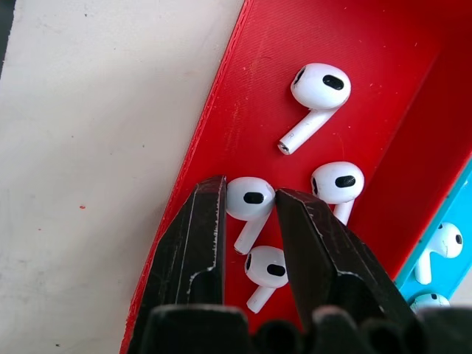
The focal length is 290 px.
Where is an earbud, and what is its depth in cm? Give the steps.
Position in the image: (320, 86)
Edge pixels: (291, 90), (324, 123)
Span in the image = √((324 − 291)² + (123 − 90)²) = 47 px
Actual span ≈ 1.5 cm
Depth = focal length × actual span ÷ span in the image = 290 × 1.5 ÷ 47 = 9.3 cm
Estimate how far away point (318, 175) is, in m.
0.105
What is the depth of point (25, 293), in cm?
10.8
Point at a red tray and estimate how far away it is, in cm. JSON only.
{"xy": [402, 127], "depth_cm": 10.8}
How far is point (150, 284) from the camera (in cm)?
5.8
